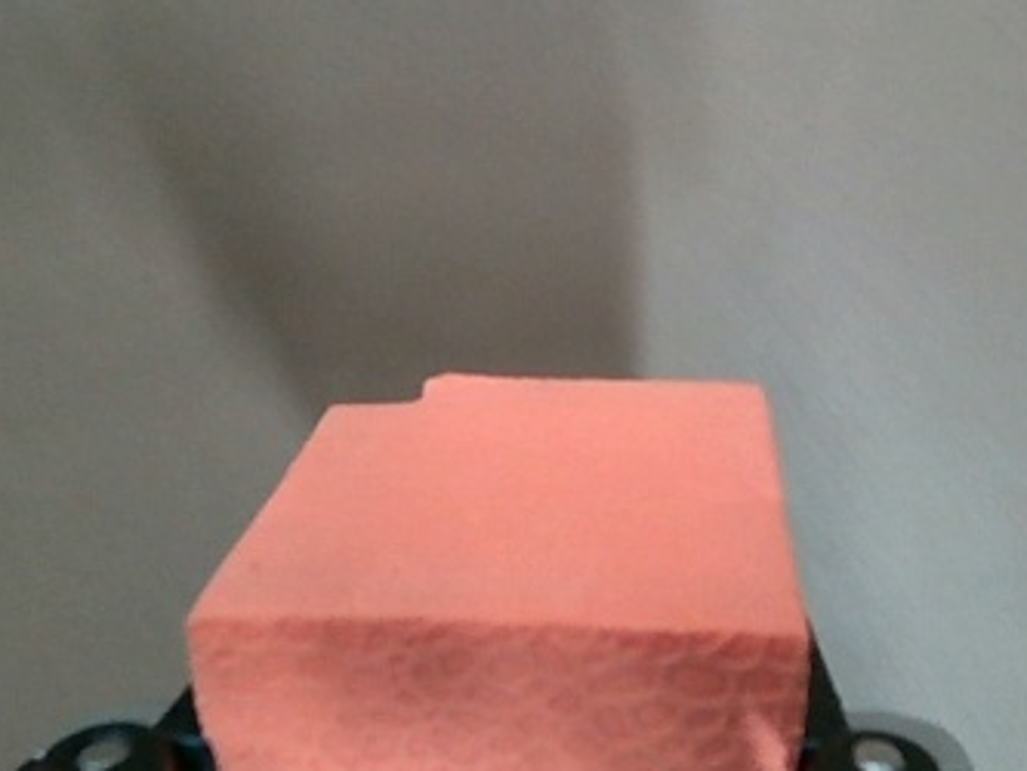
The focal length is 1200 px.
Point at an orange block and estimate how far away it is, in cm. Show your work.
Position in the image: (498, 649)
Edges: (192, 667), (806, 667)
Span in the image = 806 - 192 = 614 px
Real span: about 5.9 cm
Distance from the camera = focal length * real span / span in the image = 1200 * 5.9 / 614 = 11.5 cm
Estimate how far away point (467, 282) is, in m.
0.22
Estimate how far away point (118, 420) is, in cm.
22.4
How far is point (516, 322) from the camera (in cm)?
22.3
